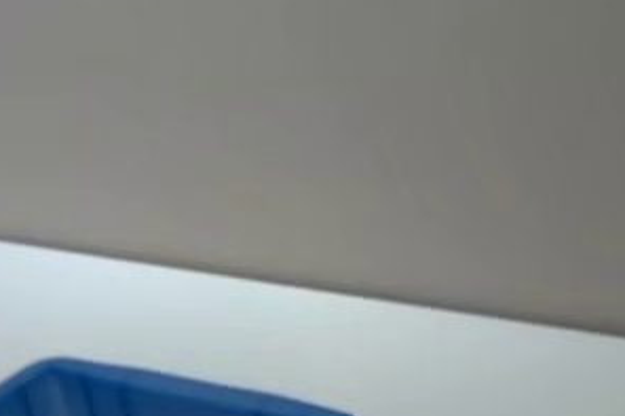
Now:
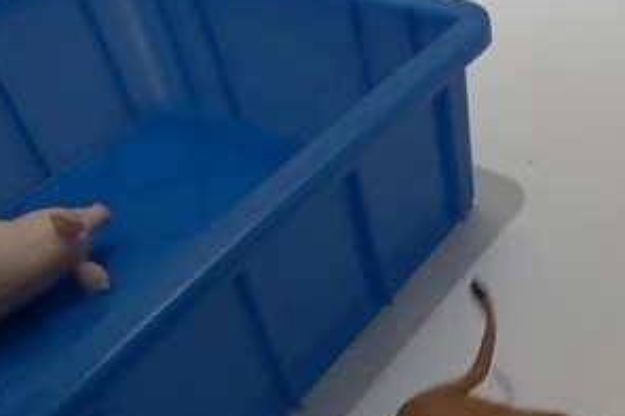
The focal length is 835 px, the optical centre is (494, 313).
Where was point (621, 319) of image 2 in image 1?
out of view
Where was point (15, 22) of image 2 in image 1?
out of view
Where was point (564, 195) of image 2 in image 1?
out of view
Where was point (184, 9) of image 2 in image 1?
[113, 413]
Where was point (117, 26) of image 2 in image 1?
out of view
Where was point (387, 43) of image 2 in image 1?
out of view
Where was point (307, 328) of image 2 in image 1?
out of view
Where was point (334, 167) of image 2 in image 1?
out of view
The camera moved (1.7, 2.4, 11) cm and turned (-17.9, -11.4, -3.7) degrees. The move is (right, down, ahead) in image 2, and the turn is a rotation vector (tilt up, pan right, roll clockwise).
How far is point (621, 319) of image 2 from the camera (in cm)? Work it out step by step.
Match in image 1: out of view, so can't triangulate
Estimated depth ≈ 26.3 cm
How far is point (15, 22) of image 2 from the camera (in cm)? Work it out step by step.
Match in image 1: out of view, so can't triangulate
Estimated depth ≈ 29.2 cm
